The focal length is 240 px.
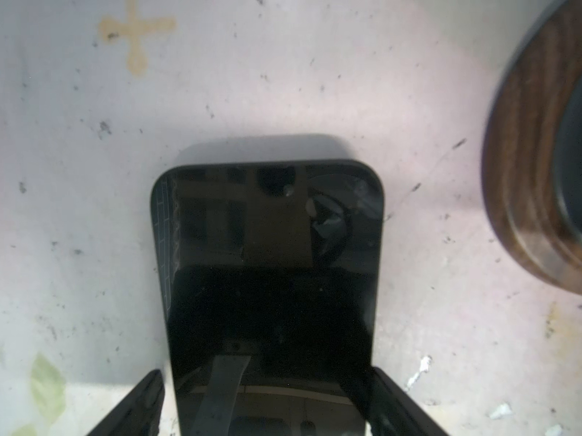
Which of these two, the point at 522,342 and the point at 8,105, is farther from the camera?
the point at 522,342

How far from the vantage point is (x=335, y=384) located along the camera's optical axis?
8.8 cm

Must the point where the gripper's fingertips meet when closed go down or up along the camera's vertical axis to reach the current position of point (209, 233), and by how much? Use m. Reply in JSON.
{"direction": "up", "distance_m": 0.053}

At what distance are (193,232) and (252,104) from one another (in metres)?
0.043

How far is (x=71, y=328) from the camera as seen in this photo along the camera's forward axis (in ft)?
0.278

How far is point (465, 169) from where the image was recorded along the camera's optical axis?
3.48 inches

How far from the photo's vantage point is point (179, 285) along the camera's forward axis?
7.9 cm

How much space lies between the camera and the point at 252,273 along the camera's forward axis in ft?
0.263

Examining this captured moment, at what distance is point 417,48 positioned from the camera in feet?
0.271

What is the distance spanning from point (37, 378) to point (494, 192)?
0.608ft

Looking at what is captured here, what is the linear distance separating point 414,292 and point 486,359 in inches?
1.51

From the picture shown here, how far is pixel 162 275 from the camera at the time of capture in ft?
0.257

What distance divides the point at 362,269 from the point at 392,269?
0.051 ft

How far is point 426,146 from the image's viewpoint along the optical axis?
86mm

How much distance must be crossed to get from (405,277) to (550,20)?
7.9cm

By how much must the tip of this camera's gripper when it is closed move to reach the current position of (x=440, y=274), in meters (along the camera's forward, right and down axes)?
(0.004, 0.064, -0.039)

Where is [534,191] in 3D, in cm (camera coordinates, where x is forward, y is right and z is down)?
(8.3, 7.1, -0.7)

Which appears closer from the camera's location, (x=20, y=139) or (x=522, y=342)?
(x=20, y=139)

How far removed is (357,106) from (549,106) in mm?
50

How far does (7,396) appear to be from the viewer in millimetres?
86

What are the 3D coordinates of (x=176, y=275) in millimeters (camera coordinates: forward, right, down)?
(78, -39, 19)

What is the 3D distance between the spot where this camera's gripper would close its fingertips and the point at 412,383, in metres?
0.060

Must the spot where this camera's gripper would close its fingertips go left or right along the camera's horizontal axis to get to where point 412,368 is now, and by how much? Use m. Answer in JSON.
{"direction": "right", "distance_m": 0.059}

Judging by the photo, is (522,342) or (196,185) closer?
(196,185)

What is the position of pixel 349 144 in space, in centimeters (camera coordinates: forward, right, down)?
(8.5, 1.8, -2.2)
